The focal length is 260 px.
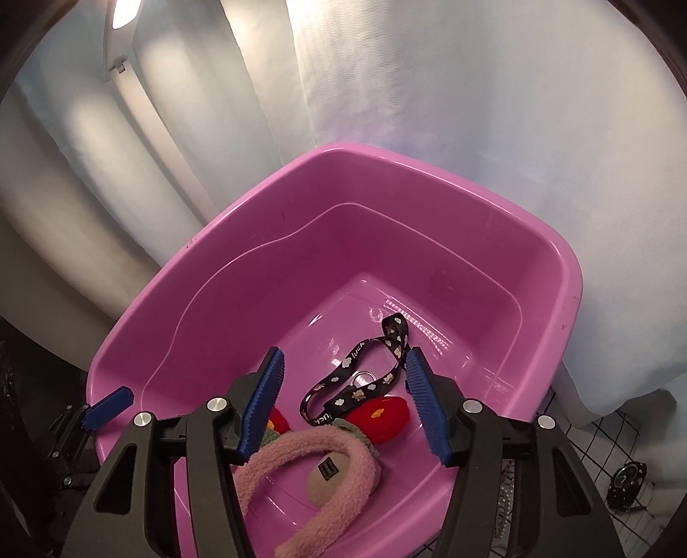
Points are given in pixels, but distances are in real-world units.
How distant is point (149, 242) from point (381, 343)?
34.9cm

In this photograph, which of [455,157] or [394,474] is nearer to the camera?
[455,157]

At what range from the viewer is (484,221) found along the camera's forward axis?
15.9cm

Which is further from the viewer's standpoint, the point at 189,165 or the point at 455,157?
the point at 189,165

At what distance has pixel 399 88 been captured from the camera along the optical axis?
0.455ft

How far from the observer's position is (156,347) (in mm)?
206

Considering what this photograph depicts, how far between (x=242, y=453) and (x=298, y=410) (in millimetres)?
243

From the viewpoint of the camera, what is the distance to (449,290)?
0.24 m

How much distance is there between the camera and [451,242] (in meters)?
0.20

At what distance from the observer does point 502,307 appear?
19.2 cm

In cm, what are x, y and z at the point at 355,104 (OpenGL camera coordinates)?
(0.9, 15.0, -17.1)

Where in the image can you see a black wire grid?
(601,434)

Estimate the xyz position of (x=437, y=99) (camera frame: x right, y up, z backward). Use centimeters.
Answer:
(6.5, 13.7, -14.1)

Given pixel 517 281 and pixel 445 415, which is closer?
pixel 445 415

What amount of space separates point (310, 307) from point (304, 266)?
65 mm

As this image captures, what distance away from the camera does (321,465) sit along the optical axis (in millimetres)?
215

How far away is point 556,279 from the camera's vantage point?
0.12 meters

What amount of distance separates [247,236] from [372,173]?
126mm
